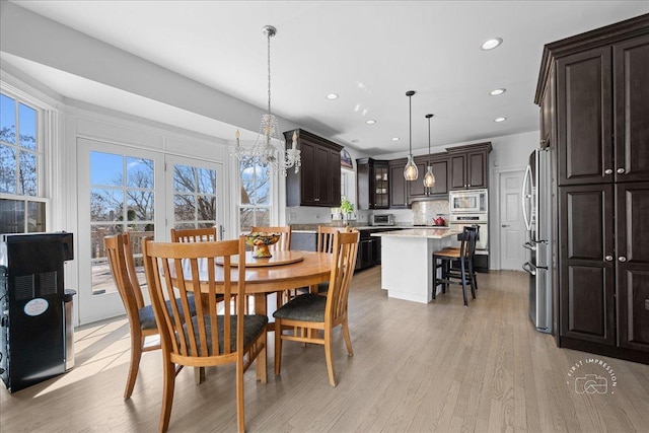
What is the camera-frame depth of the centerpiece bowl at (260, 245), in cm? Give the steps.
Edge pixels: (244, 238), (280, 238)
Actual span parallel to the image plane: about 28.1 cm
Span in the image = 280 - 244 = 36 px
Focal length: about 300 px
Depth = focal length * actual span / span in the image = 300 * 28.1 / 36 = 234.2 cm
